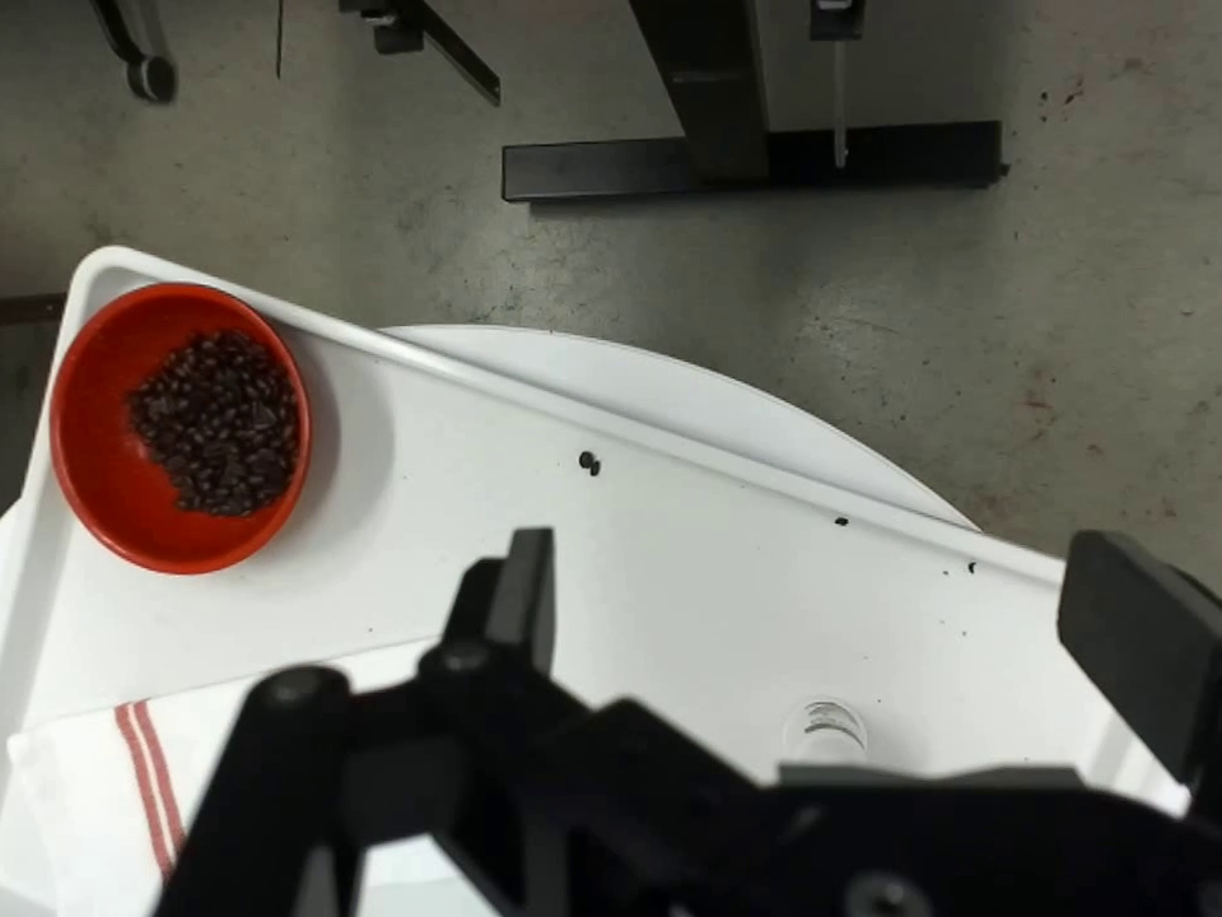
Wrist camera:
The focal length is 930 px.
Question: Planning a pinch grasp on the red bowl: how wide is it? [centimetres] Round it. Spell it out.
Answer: fifteen centimetres

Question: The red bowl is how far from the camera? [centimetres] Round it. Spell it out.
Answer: fifty-six centimetres

